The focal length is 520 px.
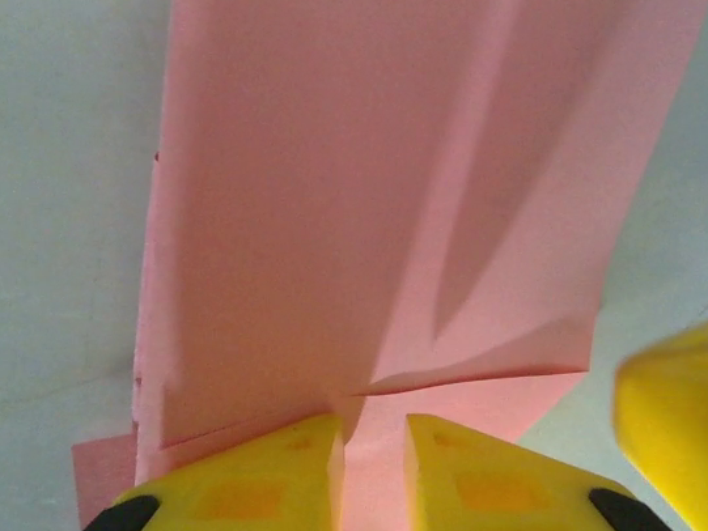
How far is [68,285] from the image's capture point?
7.0 cm

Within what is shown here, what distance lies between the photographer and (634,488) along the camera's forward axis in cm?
14.9

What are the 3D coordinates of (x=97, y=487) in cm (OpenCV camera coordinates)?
(-4.0, 3.4, 8.1)

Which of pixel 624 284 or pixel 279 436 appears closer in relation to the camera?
pixel 279 436

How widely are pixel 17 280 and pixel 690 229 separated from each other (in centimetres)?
13.9

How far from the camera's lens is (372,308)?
3.58 inches

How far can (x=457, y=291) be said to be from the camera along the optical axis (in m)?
0.098

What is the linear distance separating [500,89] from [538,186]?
0.070 feet

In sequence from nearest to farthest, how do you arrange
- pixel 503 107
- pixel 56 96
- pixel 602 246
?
1. pixel 56 96
2. pixel 503 107
3. pixel 602 246

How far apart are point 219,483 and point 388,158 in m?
0.054

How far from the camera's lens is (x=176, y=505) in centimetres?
6.3

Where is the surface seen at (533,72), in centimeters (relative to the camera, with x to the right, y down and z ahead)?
(3.2, -3.5, 9.1)

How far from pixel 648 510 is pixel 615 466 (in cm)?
9.4

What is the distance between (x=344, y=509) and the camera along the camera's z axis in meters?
0.102

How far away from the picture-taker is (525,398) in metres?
0.116

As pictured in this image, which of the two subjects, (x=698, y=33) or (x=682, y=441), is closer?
(x=682, y=441)

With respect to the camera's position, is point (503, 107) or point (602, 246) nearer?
point (503, 107)

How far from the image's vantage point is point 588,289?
114 millimetres

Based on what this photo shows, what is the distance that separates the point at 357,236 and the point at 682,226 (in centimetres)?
8.8

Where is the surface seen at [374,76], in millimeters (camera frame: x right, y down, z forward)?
(3, -29, 79)

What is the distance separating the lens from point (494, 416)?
11.3cm

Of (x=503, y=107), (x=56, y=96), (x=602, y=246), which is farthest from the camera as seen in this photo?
(x=602, y=246)

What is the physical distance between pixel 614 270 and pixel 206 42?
0.322 feet
